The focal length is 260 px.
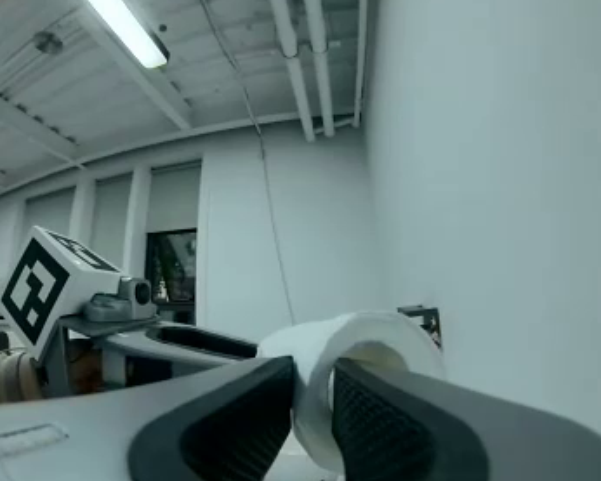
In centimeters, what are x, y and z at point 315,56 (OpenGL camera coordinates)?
(8.0, 113.7, -140.7)

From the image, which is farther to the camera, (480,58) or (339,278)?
(339,278)

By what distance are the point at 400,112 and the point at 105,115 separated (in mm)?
2729

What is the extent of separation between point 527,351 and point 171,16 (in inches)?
89.38

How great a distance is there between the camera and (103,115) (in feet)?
6.990

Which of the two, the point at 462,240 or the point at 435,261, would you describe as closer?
the point at 462,240

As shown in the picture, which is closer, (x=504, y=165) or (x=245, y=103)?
(x=504, y=165)

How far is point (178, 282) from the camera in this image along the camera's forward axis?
242.9cm

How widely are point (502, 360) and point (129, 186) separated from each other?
3.423 metres

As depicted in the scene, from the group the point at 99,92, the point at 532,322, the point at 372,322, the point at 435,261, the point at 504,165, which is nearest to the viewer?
the point at 372,322

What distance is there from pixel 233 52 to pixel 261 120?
0.650 m

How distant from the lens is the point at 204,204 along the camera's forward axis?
2.299 metres

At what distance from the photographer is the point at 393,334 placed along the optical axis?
0.110 meters

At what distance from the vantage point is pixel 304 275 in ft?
6.509

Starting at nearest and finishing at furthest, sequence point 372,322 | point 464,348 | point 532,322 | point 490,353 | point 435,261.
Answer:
point 372,322 < point 532,322 < point 490,353 < point 464,348 < point 435,261

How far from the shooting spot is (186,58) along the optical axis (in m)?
1.655

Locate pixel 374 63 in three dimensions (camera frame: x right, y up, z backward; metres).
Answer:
(0.437, 1.070, -1.351)

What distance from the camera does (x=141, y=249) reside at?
8.383 ft

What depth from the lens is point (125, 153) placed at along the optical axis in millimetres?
2687

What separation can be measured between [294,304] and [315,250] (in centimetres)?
44.0

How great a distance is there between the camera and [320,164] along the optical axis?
85.08 inches

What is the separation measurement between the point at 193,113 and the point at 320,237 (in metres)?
1.692

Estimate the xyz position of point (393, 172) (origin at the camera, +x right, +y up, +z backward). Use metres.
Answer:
(0.474, 0.346, -1.261)
